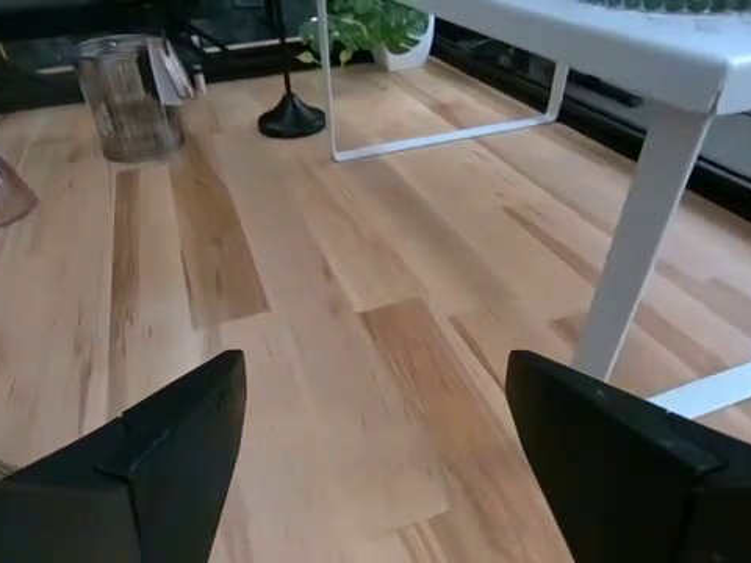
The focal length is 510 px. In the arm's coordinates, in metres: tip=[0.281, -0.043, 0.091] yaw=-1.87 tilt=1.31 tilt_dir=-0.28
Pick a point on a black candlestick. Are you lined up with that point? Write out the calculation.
Black candlestick: at (294, 119)
Spot straight below the gripper: below the picture
Error right in the picture ≈ -0.058 m
Error up in the picture ≈ 0.409 m
Picture right, in the arm's axes = (cos(yaw), sin(yaw)) = (cos(-1.87), sin(-1.87)) = (-0.295, -0.956)
Picture up, in the arm's axes = (-sin(yaw), cos(yaw)) = (0.956, -0.295)
Move = error right · picture right + error up · picture up = -0.058 · (-0.295, -0.956) + 0.409 · (0.956, -0.295) = (0.408, -0.065) m
Goal = tip + move = (0.281, -0.043) + (0.408, -0.065) = (0.689, -0.108) m
Length of the move = √(0.408² + (-0.065)²) = 0.413 m
Lined up (within 0.02 m)? 0.413 ≥ 0.02, so no
